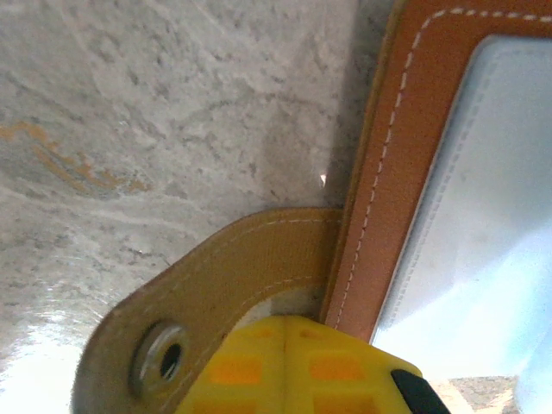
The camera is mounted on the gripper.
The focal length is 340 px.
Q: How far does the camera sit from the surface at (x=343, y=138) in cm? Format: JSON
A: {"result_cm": 6.3}
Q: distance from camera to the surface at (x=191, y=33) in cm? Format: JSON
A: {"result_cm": 5.0}
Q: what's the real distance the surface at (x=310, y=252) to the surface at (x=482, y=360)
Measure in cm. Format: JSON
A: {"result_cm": 7.3}
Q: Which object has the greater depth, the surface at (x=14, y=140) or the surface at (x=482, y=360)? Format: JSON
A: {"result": "surface at (x=482, y=360)"}
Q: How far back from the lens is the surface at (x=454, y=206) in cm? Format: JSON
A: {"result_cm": 6.6}
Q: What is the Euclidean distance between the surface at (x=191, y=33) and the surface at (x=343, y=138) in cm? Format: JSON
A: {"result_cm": 3.1}
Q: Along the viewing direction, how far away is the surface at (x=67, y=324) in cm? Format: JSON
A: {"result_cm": 7.8}
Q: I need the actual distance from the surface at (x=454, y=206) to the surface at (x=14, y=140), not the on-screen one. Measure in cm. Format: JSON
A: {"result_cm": 7.9}
